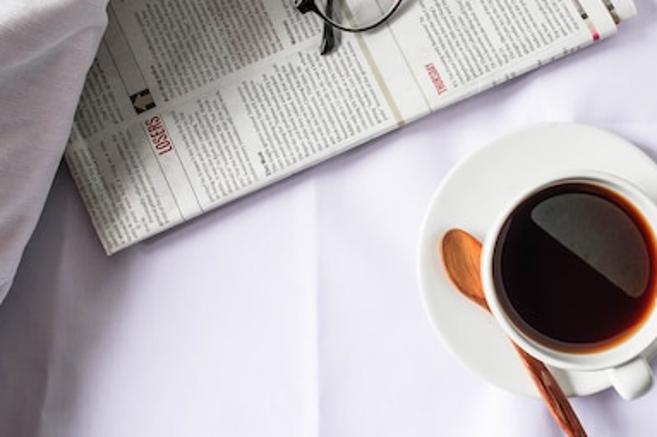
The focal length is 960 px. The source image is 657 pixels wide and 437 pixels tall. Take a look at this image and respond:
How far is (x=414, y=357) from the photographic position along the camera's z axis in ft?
1.90

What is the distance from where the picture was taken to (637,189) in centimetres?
48

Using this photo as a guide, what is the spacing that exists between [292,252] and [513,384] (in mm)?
153

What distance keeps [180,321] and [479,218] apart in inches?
7.7

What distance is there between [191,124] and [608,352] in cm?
28

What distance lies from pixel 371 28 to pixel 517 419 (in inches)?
9.8

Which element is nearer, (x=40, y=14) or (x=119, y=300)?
(x=40, y=14)

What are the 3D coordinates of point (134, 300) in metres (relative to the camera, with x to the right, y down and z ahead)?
(-0.12, 0.05, 0.60)

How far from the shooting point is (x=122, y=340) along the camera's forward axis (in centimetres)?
60

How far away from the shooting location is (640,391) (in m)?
0.49

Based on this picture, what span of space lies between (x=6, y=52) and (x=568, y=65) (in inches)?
12.5

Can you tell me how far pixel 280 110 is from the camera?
586 mm

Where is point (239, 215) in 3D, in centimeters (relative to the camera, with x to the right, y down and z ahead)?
(-6, 0, 59)

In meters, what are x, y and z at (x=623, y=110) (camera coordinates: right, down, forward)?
(0.17, -0.06, 0.56)

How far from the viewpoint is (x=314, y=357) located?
1.92 feet

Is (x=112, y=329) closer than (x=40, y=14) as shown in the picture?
No

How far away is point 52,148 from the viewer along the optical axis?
0.55m

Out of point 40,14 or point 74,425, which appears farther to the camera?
point 74,425

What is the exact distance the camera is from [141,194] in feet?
1.94

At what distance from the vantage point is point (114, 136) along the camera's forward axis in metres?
0.60

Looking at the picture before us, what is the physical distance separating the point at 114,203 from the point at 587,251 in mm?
285
